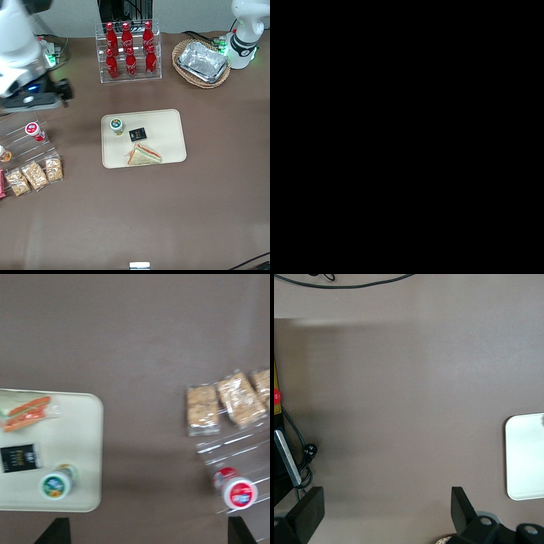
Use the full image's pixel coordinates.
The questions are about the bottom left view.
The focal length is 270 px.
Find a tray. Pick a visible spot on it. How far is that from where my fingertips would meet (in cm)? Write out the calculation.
Where the fingertips would meet: at (151, 519), depth ≈ 15.5 cm
Tray: at (81, 427), depth ≈ 58.7 cm
Ahead = object depth − fingertip depth = 58.7 − 15.5 = 43.2 cm
Right of the fingertips ≈ -17.9 cm
Down from the fingertips ≈ -5.4 cm
Straight-line distance = √(ahead² + right² + down²) = √(43.2² + (-17.9)² + (-5.4)²) = 47.1 cm
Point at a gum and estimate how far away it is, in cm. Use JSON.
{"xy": [55, 484], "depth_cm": 51.3}
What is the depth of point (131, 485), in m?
0.614
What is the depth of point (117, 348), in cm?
57.6
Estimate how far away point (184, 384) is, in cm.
59.7
